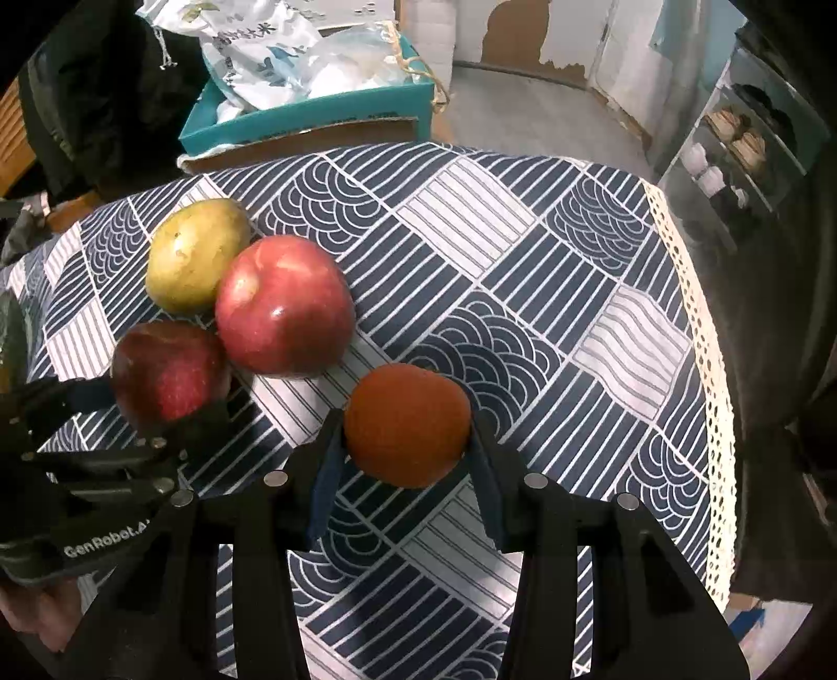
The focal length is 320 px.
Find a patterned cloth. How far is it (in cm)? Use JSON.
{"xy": [527, 279], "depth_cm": 19.4}
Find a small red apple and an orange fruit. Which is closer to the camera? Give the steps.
Small red apple: pixel (283, 303), depth ≈ 12.6 cm
Orange fruit: pixel (408, 416), depth ≈ 9.6 cm
Compare the depths: 9.6 < 12.6
Answer: orange fruit
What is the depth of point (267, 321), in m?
0.126
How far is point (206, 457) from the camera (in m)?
0.156
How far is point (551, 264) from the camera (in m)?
0.196
